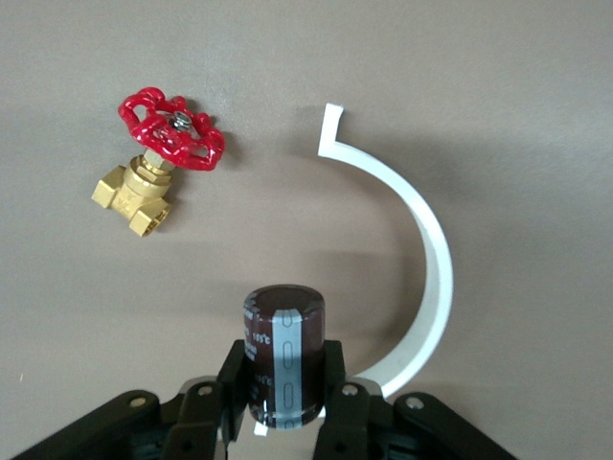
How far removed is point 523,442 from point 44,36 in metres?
0.383

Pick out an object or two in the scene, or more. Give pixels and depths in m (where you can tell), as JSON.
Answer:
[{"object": "red-handled brass valve", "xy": [158, 158]}, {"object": "electrolytic capacitor", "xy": [283, 350], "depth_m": 0.126}, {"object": "white curved strip", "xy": [441, 272], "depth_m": 0.198}]

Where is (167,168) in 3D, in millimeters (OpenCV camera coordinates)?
(-74, -34, 193)

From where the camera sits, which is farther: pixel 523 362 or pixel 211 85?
pixel 523 362

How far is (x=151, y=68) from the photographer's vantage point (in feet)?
0.660

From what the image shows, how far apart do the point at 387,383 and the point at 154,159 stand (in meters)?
0.179

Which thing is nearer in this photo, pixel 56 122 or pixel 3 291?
pixel 56 122

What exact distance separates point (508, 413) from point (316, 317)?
19.5 centimetres

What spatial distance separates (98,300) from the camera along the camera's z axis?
0.236m

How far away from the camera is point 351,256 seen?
8.73 inches

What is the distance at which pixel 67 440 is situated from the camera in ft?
0.310

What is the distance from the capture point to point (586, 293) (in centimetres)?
22.2

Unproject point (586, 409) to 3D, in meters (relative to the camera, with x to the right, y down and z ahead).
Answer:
(0.181, 0.115, 0.241)

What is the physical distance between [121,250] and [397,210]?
0.169m

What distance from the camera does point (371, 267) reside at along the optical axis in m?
0.223

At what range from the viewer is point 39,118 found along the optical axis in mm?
210

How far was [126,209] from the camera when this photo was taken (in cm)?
19.7
